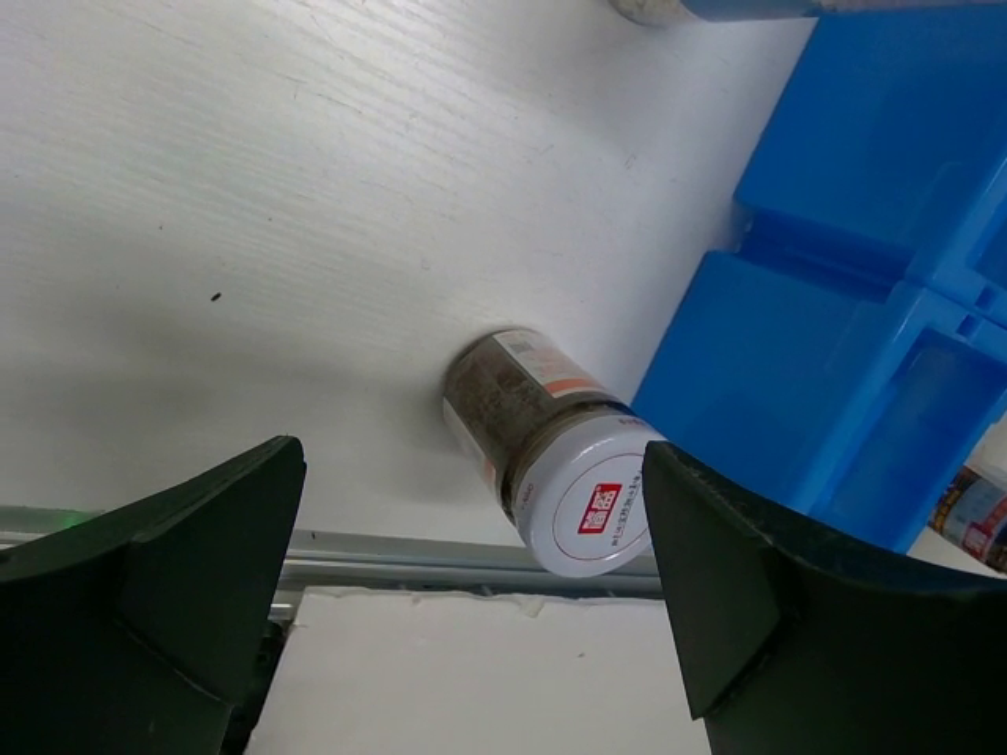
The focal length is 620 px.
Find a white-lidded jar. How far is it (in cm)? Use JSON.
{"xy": [554, 441], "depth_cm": 20.2}
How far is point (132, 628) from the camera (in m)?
0.081
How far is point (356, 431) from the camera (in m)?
0.270
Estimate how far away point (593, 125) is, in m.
0.250
